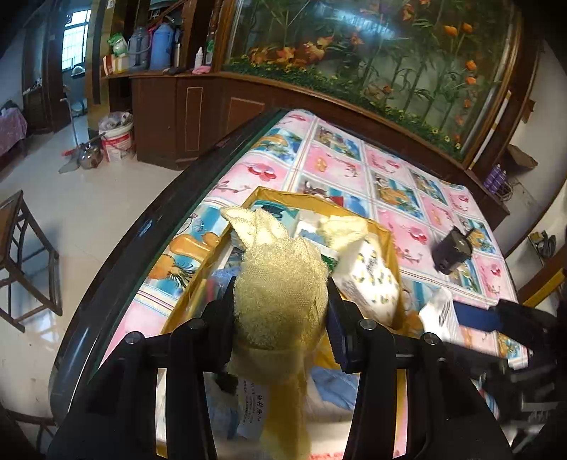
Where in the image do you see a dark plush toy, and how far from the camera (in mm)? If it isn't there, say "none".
none
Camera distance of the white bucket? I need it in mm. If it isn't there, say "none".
1201 mm
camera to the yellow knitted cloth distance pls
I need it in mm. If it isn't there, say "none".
96 mm
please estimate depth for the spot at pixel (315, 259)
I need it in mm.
112 mm
